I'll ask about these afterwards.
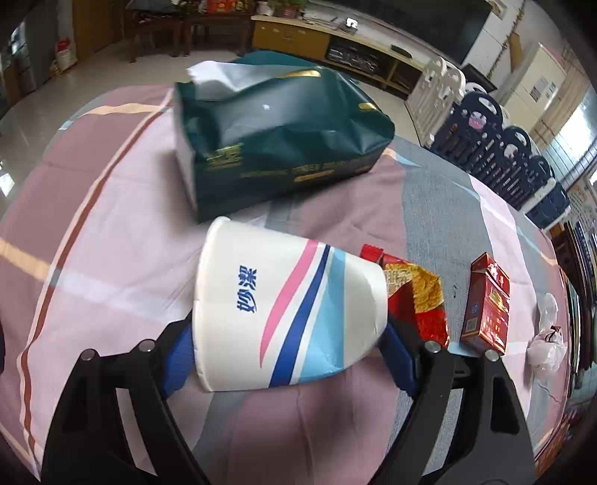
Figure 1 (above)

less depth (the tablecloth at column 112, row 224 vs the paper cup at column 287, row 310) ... The paper cup
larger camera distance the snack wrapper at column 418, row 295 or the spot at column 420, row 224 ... The spot at column 420, row 224
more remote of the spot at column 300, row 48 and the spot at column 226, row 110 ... The spot at column 300, row 48
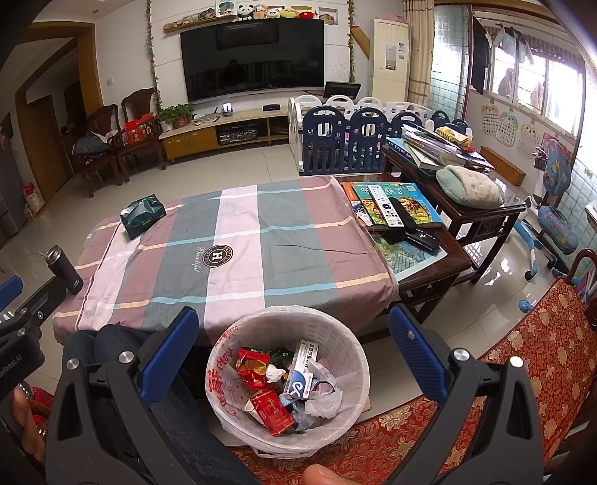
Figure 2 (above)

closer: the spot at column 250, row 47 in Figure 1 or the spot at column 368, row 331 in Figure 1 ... The spot at column 368, row 331 in Figure 1
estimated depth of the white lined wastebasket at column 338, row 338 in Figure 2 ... 16 inches
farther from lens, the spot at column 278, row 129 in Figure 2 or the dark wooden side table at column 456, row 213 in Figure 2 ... The spot at column 278, row 129 in Figure 2
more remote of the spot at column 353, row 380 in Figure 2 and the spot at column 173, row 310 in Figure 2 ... The spot at column 173, row 310 in Figure 2
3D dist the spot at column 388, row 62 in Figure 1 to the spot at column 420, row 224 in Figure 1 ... 80 inches
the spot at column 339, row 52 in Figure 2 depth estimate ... 83 inches
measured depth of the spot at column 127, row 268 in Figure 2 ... 21 inches
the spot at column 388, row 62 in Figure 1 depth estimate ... 54 inches
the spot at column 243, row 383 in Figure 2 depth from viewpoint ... 16 inches
